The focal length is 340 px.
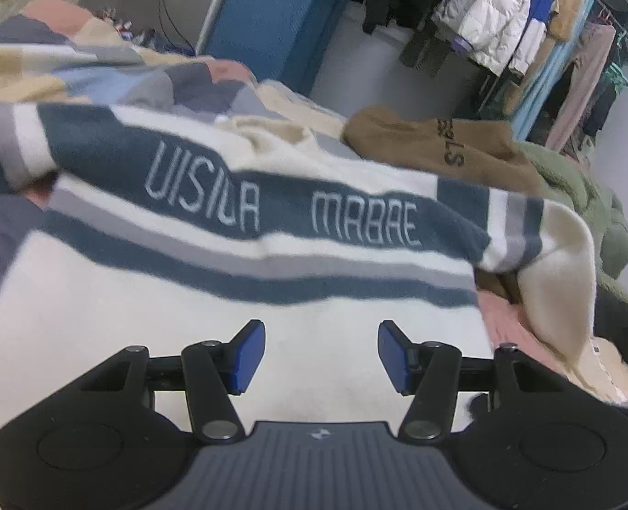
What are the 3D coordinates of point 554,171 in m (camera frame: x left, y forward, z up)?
(-0.596, 0.676, 0.206)

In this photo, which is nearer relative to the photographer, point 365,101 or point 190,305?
point 190,305

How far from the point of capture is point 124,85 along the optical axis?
48.9 cm

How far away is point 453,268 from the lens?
392 millimetres

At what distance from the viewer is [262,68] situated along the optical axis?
4.506 ft

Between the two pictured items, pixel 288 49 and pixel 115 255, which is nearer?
pixel 115 255

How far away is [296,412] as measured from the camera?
0.207m

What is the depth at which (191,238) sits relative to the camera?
1.007 ft

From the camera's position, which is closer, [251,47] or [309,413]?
[309,413]

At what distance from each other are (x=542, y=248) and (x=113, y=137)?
1.952 ft

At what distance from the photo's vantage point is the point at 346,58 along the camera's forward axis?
2.112m

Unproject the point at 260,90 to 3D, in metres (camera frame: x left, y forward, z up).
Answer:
(0.138, 0.786, 0.416)

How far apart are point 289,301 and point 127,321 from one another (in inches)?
5.28

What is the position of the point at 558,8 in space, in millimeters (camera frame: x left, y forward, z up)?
(-1191, 998, 1205)

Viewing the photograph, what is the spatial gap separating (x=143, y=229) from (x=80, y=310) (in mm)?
109

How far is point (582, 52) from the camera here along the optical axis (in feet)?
3.902

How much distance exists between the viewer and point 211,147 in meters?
0.364

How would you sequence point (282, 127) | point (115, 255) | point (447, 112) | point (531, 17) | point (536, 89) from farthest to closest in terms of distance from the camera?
point (447, 112) → point (536, 89) → point (531, 17) → point (282, 127) → point (115, 255)

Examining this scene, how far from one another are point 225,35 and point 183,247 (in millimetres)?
1437

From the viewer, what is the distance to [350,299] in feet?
0.989

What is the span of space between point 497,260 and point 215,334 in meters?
0.390

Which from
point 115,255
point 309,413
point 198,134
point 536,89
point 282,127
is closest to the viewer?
point 309,413

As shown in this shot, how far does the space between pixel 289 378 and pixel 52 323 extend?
0.168 meters
